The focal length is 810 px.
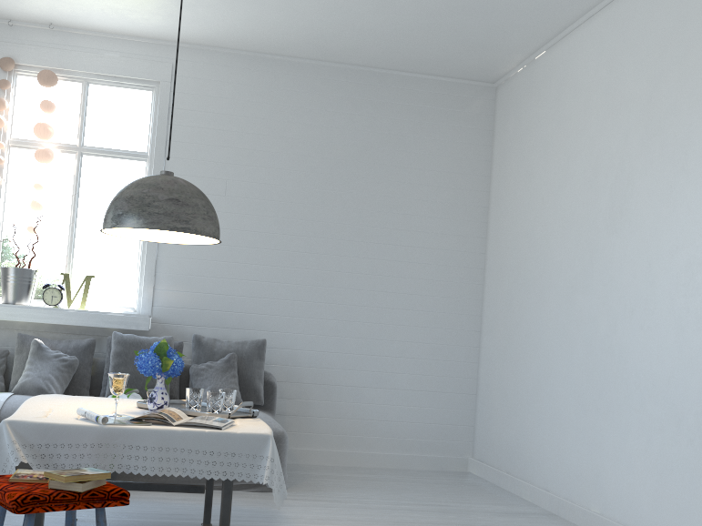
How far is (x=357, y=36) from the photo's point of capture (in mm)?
6860

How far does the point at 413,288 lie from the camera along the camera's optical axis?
24.8 ft

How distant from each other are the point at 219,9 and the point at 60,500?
4.74 metres

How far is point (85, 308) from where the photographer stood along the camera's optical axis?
22.4 ft

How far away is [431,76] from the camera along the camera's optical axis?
7.73 meters

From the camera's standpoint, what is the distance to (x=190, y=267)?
23.4 feet

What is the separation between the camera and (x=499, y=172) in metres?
7.58

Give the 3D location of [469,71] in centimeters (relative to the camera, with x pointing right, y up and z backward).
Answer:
(108, 175, -755)

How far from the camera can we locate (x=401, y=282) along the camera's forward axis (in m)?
7.54

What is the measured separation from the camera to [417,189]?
25.1 ft

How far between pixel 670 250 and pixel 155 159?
434 cm

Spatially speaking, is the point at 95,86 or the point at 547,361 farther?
the point at 95,86

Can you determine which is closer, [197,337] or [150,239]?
[150,239]

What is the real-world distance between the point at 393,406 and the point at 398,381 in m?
0.23

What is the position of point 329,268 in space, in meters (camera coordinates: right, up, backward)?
(-0.20, -0.06, -7.40)

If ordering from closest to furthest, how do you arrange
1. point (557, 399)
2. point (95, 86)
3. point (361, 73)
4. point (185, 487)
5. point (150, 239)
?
point (150, 239) < point (185, 487) < point (557, 399) < point (95, 86) < point (361, 73)

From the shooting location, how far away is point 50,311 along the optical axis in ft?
21.5

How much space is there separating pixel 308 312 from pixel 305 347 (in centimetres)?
32

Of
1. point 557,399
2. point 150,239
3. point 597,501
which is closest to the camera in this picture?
point 150,239

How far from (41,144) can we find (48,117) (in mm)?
248

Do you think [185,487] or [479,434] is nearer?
[185,487]

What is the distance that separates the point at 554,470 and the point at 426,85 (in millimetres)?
3744

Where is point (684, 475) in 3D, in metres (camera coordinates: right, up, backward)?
(1.84, -1.18, -4.52)
